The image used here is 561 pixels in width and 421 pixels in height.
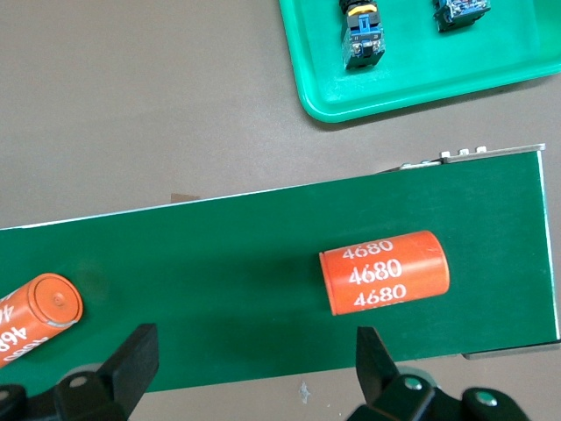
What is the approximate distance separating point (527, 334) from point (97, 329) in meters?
0.339

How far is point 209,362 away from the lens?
0.267m

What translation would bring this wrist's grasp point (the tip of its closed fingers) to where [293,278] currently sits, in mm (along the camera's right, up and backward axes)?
(19, 8, -99)

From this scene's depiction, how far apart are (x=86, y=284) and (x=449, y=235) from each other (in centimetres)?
28.7

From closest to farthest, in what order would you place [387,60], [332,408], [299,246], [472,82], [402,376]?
[402,376] < [299,246] < [472,82] < [387,60] < [332,408]

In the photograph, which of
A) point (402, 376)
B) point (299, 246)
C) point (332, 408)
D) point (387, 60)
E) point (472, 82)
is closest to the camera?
point (402, 376)

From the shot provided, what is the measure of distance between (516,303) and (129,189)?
356 mm

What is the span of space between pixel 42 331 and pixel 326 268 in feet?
0.708

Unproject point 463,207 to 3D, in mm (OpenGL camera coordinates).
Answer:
(138, 3, -259)

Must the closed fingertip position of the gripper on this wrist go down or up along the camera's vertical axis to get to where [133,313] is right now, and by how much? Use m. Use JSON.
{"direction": "down", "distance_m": 0.021}

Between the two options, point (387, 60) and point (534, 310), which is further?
point (387, 60)

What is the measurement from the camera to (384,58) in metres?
0.321

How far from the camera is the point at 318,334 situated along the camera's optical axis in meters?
0.265

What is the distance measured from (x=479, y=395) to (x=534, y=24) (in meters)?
0.363

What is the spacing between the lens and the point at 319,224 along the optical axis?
26.1 cm

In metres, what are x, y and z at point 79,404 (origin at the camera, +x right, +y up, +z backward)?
(-0.058, -0.055, -0.096)

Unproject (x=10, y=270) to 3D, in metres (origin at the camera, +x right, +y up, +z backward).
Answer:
(-0.216, -0.047, -0.267)

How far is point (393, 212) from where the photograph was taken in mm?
259

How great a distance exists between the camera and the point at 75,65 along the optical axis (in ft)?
1.086

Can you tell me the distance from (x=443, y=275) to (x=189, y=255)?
7.15 inches

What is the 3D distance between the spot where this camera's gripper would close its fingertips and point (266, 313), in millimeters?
103

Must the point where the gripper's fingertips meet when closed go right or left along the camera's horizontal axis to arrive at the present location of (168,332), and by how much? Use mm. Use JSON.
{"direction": "left", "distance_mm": 79}

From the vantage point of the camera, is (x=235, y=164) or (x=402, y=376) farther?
(x=235, y=164)

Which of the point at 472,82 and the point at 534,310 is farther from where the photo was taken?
the point at 472,82

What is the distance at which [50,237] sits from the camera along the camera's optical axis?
265 millimetres

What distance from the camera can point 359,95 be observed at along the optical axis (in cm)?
32.3

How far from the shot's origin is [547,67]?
29.8 cm
